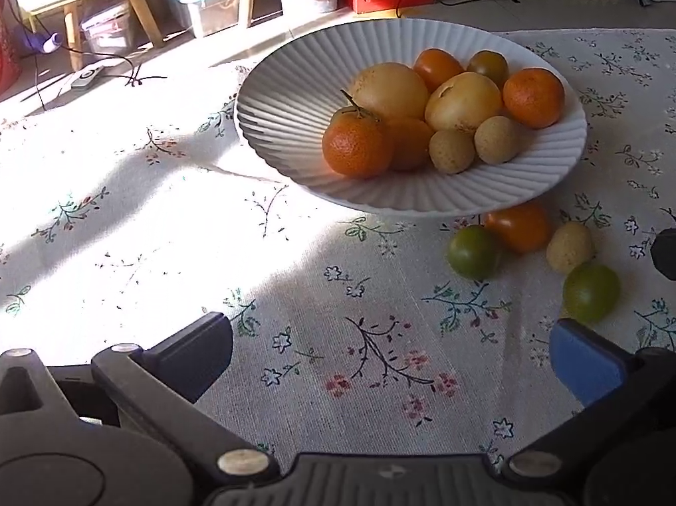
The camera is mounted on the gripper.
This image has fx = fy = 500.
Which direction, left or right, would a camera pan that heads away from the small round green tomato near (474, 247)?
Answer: left
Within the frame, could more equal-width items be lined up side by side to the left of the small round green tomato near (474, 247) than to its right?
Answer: yes
